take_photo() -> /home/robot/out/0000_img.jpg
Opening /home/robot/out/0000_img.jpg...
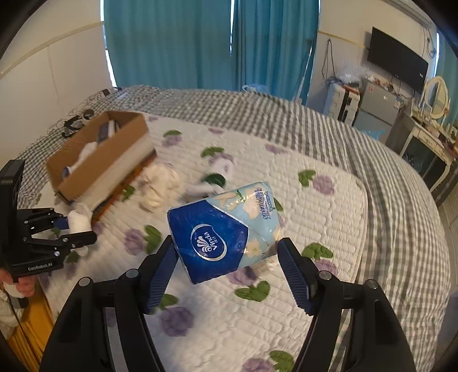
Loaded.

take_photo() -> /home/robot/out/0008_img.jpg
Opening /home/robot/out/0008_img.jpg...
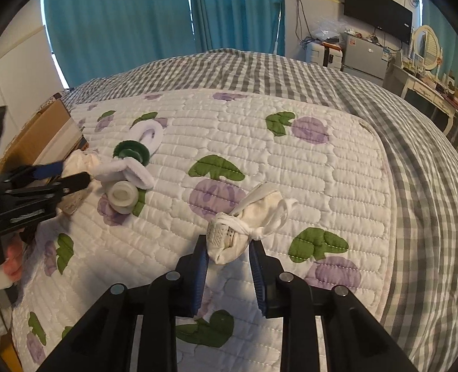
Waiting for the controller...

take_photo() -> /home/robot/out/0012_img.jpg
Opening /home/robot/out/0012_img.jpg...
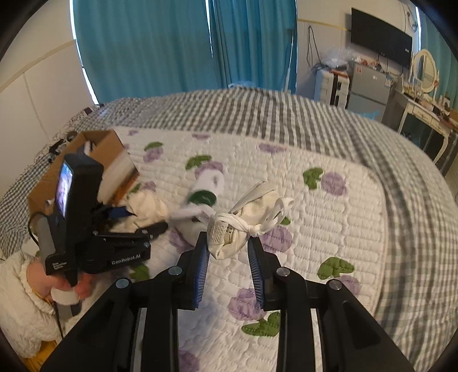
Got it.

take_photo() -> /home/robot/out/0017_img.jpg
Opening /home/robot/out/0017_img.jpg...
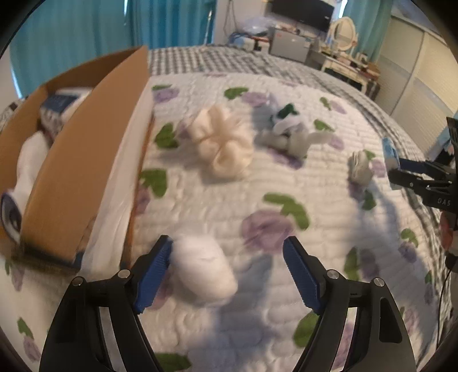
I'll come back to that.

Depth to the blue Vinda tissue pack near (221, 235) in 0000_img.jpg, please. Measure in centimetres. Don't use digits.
eleven centimetres

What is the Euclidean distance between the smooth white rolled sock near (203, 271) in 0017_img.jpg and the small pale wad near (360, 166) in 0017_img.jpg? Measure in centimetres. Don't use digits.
twenty-four centimetres

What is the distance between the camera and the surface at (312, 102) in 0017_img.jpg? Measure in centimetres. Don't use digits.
twenty-seven centimetres

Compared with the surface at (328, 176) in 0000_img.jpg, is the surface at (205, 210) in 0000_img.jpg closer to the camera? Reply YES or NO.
YES

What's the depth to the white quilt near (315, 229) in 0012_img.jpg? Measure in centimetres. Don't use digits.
twenty centimetres

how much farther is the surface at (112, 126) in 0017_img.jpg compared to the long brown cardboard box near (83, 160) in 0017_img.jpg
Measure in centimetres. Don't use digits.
three centimetres

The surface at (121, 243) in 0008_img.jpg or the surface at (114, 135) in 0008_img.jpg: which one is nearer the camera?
the surface at (121, 243) in 0008_img.jpg

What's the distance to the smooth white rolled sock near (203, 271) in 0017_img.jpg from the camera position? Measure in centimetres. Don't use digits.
ten centimetres

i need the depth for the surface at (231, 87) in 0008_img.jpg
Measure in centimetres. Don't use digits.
twenty-six centimetres

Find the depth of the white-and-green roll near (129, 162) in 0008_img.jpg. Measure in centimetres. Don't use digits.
fifteen centimetres

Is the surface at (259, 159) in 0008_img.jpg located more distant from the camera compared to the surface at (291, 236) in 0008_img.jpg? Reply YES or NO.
YES

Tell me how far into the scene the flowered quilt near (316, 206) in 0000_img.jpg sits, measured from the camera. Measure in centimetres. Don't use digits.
twenty-seven centimetres

